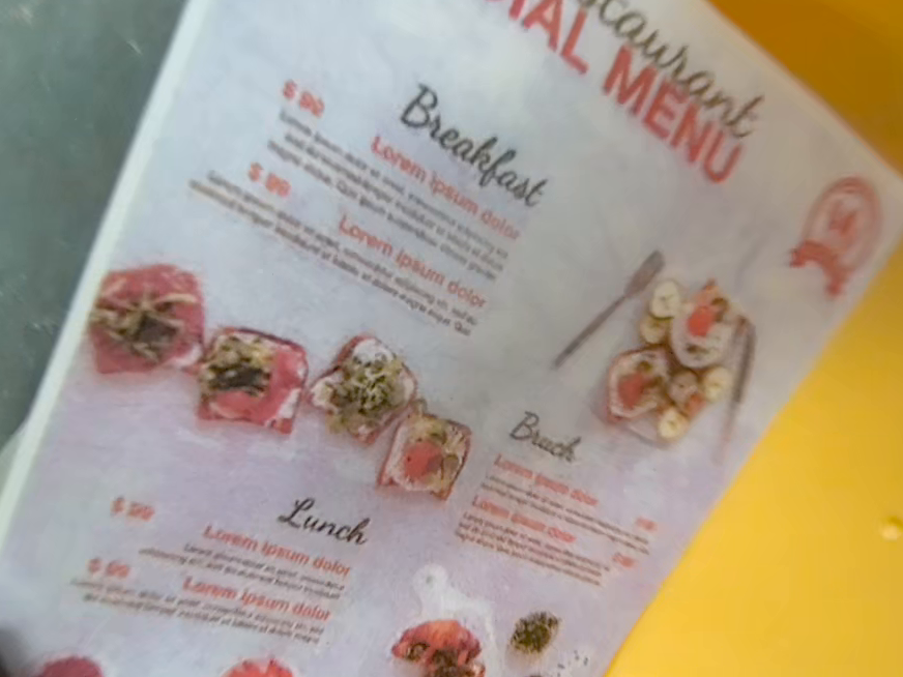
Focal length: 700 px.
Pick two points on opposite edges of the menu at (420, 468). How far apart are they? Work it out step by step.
Real span ≈ 14.2 cm
Edges: (64, 331), (671, 566)
Span in pixels = sqrt((671 - 64)^2 + (566 - 331)^2) = 651 px
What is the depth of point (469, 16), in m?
0.119
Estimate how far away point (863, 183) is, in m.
0.149
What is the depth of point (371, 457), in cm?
14.3
